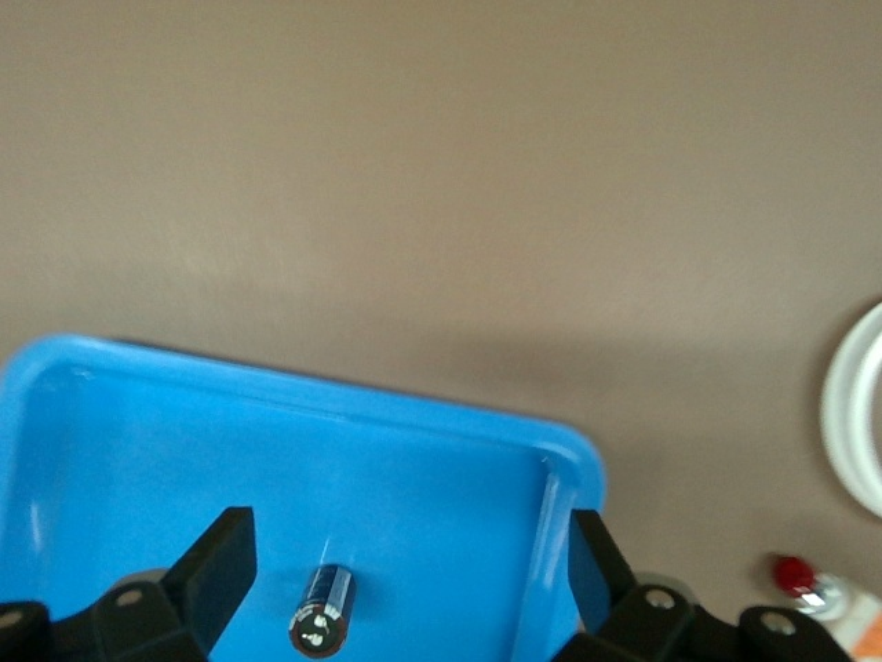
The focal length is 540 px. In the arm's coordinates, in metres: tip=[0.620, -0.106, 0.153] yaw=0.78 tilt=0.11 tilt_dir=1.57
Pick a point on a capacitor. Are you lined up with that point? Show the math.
Capacitor: pixel (321, 608)
Spot straight below the gripper: (409, 437)
Offset right in the image ≈ -0.048 m
Offset up in the image ≈ -0.079 m
Image right, in the arm's axes = (cos(yaw), sin(yaw)) = (cos(0.78), sin(0.78)) = (0.711, 0.703)
Image up, in the arm's axes = (-sin(yaw), cos(yaw)) = (-0.703, 0.711)
Move = offset right × image right + offset up × image up = -0.048 × (0.711, 0.703) + (-0.079) × (-0.703, 0.711) = (0.021, -0.090) m
New position = tip + move = (0.620, -0.106) + (0.021, -0.090) = (0.641, -0.196) m
Length of the move = √(0.021² + (-0.090)²) = 0.092 m
Lined up (within 0.02 m)? 0.092 ≥ 0.02, so no
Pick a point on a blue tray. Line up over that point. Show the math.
Blue tray: pixel (412, 455)
Spot straight below the gripper: (409, 437)
Offset right in the image ≈ 0.001 m
Offset up in the image ≈ -0.011 m
Image right, in the arm's axes = (cos(yaw), sin(yaw)) = (cos(0.78), sin(0.78)) = (0.711, 0.703)
Image up, in the arm's axes = (-sin(yaw), cos(yaw)) = (-0.703, 0.711)
Move = offset right × image right + offset up × image up = 0.001 × (0.711, 0.703) + (-0.011) × (-0.703, 0.711) = (0.008, -0.007) m
New position = tip + move = (0.620, -0.106) + (0.008, -0.007) = (0.628, -0.113) m
Length of the move = √(0.008² + (-0.007)²) = 0.011 m
Lined up to begin with (within 0.02 m)? 0.011 < 0.02, so yes
